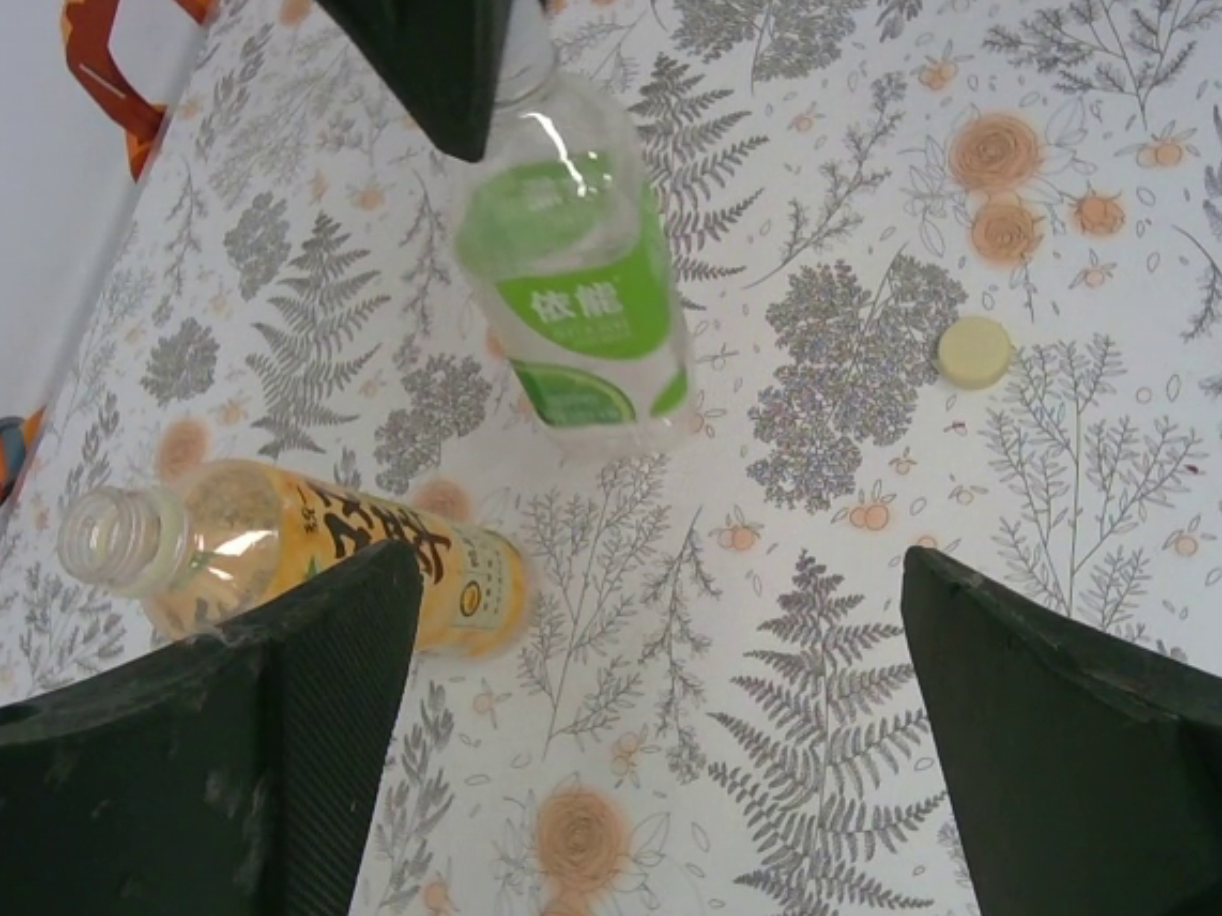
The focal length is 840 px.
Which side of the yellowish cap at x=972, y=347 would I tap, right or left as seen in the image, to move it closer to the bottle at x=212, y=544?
right
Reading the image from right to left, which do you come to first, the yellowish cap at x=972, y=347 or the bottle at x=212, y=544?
the yellowish cap
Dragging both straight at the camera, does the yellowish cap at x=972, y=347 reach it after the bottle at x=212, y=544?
yes
